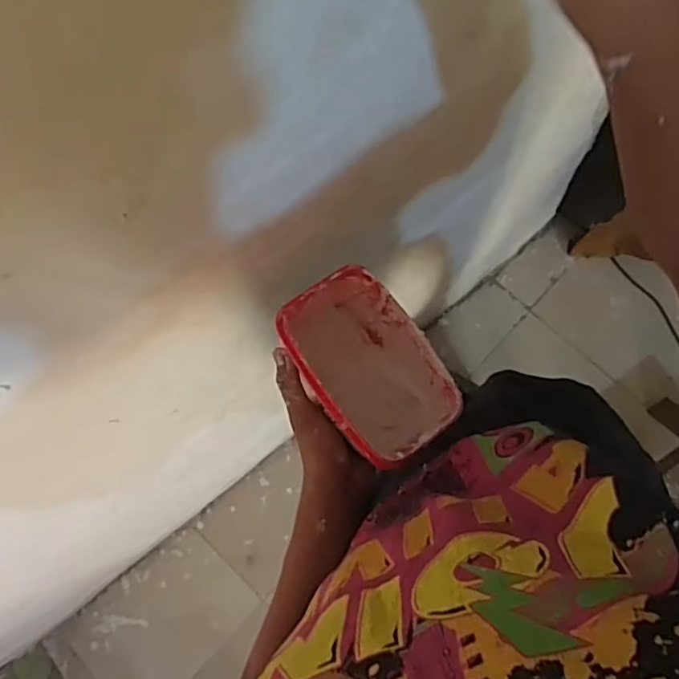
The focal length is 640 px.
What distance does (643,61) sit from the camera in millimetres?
198

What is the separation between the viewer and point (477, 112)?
2.254 feet

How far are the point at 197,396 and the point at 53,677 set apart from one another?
1591mm

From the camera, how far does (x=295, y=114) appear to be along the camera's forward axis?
0.421 meters

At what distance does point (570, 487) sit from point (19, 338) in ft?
1.178

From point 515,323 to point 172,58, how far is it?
1.686 m

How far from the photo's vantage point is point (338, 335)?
0.608 m

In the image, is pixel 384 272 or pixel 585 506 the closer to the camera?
pixel 585 506

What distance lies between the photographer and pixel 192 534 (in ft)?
6.503

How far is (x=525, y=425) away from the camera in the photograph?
1.561 ft

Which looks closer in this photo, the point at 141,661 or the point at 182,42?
the point at 182,42

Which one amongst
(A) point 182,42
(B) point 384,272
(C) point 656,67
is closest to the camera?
(C) point 656,67

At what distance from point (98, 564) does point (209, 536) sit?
0.335 m

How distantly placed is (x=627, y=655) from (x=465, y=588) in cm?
8.8

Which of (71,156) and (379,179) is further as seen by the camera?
(379,179)

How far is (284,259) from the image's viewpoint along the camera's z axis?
62.7cm

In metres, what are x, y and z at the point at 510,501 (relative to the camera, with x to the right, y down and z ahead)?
(0.111, 0.105, 0.416)

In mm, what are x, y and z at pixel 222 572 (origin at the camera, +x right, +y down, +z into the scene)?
(-358, 714, 1960)

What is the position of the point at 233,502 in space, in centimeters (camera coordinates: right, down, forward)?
(-32.8, 50.3, 197.1)

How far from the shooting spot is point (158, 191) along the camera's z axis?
1.277ft

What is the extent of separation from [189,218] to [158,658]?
6.294 feet

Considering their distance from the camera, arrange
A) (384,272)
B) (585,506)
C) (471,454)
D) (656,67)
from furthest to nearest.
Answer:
1. (384,272)
2. (471,454)
3. (585,506)
4. (656,67)

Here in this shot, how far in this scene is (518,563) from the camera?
32.2cm
